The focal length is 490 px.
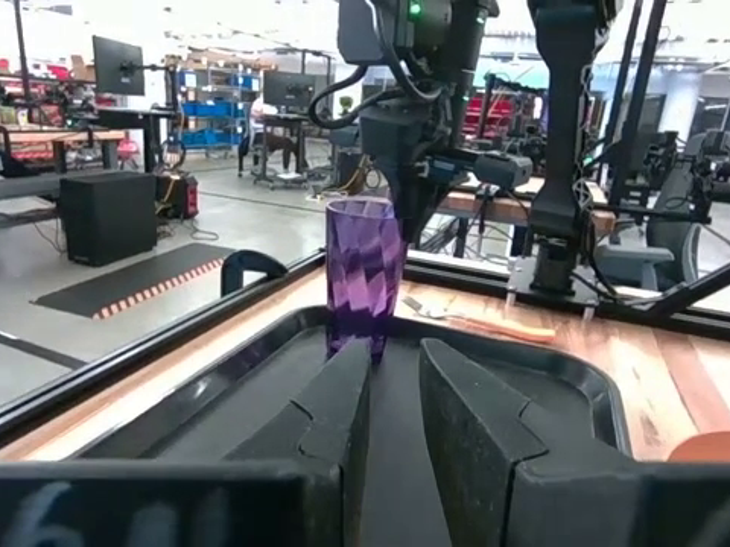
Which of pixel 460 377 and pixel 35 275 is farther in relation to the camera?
pixel 35 275

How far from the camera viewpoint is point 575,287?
0.743 meters

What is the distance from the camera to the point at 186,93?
5414mm

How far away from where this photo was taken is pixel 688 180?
5.693 feet

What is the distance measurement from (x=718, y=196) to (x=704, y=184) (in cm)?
7.2

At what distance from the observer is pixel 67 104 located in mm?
3456

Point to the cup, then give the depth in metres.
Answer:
[364, 275], 0.484 metres

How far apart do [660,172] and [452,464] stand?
2499 mm

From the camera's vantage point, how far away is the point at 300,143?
18.672 ft

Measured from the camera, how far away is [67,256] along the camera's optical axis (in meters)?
3.381

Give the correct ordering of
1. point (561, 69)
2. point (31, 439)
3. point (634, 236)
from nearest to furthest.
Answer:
point (31, 439) < point (561, 69) < point (634, 236)

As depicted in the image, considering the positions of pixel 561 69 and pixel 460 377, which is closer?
pixel 460 377

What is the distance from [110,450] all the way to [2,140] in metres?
3.193

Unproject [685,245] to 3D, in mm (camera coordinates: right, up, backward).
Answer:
(1132, 99, -1753)

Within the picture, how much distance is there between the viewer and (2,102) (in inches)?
121.92

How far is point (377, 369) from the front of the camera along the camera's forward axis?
51.5cm

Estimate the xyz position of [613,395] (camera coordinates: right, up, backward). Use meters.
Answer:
(0.229, -0.113, -0.454)

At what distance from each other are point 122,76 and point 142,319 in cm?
233.7
